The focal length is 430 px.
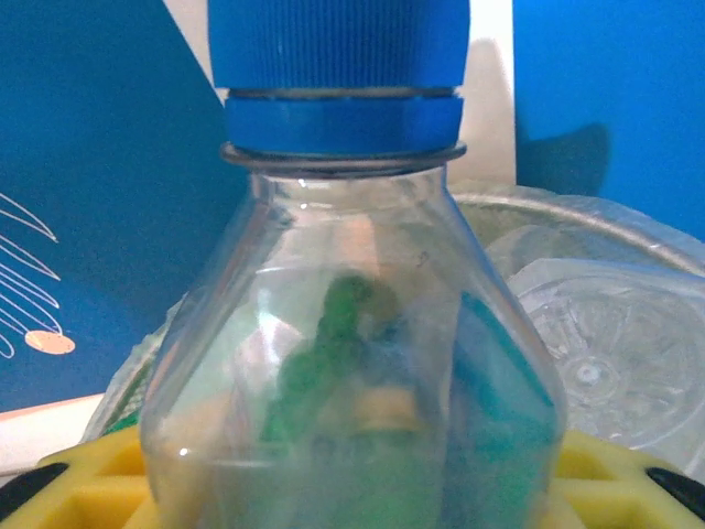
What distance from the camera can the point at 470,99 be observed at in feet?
0.632

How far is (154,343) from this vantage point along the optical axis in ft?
0.669

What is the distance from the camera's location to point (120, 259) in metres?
0.266

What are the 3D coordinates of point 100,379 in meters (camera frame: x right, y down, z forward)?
(-0.222, 0.102, 0.382)

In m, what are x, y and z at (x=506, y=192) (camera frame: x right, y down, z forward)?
(0.073, -0.034, 0.203)

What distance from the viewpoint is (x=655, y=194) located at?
239 millimetres

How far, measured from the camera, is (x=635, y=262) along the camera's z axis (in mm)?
166

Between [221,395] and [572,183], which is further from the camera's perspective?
[572,183]

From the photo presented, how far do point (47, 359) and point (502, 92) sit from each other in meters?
0.390

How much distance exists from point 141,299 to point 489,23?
26.4 centimetres

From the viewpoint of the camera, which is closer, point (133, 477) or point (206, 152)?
point (133, 477)

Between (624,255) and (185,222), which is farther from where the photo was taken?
(185,222)

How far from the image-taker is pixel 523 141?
0.210 metres

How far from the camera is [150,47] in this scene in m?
0.170

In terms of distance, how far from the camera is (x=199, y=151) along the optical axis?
0.208 m

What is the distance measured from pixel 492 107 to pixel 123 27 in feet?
0.513

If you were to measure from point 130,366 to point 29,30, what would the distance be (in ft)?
0.470
